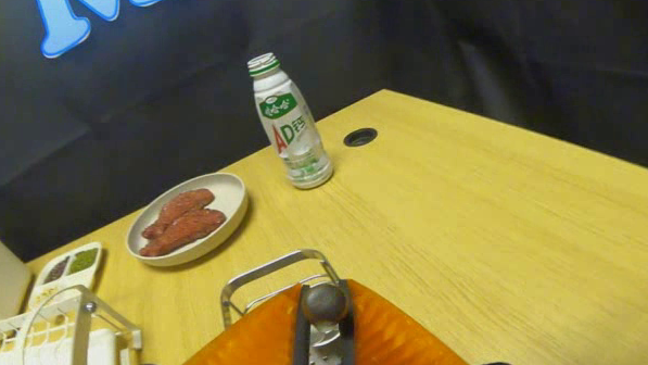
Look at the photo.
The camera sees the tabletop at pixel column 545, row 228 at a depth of 25 cm.
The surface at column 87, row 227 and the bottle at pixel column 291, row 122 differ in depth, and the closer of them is the bottle at pixel column 291, row 122.
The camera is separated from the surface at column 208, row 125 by 64 cm.
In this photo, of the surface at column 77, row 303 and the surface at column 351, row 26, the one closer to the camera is the surface at column 77, row 303.
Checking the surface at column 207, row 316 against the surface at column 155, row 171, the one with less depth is the surface at column 207, row 316.
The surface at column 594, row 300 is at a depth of 17 cm.
